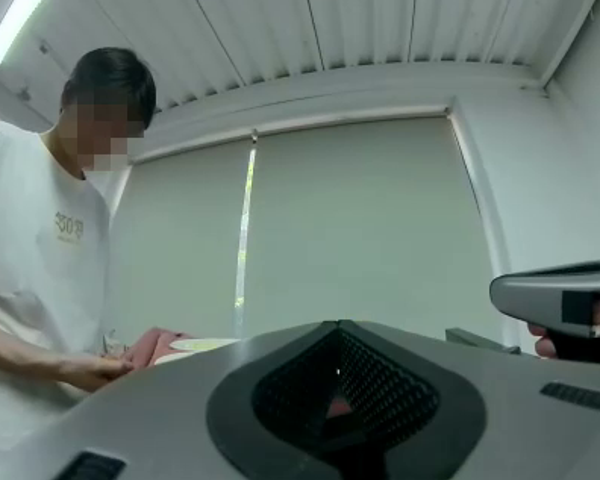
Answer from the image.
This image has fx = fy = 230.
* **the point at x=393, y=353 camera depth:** 7.7cm
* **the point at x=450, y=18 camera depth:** 94.6cm
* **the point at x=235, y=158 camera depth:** 190.4cm
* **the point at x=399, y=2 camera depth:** 93.2cm
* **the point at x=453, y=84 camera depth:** 129.9cm
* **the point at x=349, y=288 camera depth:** 143.8cm
